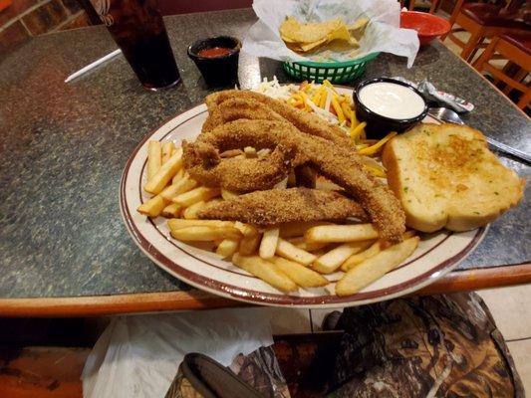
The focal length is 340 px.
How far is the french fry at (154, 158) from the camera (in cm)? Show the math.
Edges: (153, 140), (150, 180)
Real size ≈ 3.8 cm
Apparent size = sqrt((153 - 150)^2 + (180 - 140)^2) = 40 px
Depth = focal length * real size / apparent size = 340 * 3.8 / 40 = 32.3 cm
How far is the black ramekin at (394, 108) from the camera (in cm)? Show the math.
Edges: (354, 108), (428, 108)
Real size ≈ 7.8 cm
Apparent size = 428 - 354 = 74 px
Depth = focal length * real size / apparent size = 340 * 7.8 / 74 = 35.8 cm
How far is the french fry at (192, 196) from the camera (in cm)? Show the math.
Edges: (174, 203), (215, 189)
Real size ≈ 3.7 cm
Apparent size = sqrt((215 - 174)^2 + (203 - 189)^2) = 43 px
Depth = focal length * real size / apparent size = 340 * 3.7 / 43 = 29.3 cm
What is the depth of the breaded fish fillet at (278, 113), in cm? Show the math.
Edges: (203, 128), (354, 145)
Real size ≈ 15.3 cm
Apparent size = sqrt((354 - 203)^2 + (145 - 128)^2) = 152 px
Depth = focal length * real size / apparent size = 340 * 15.3 / 152 = 34.2 cm
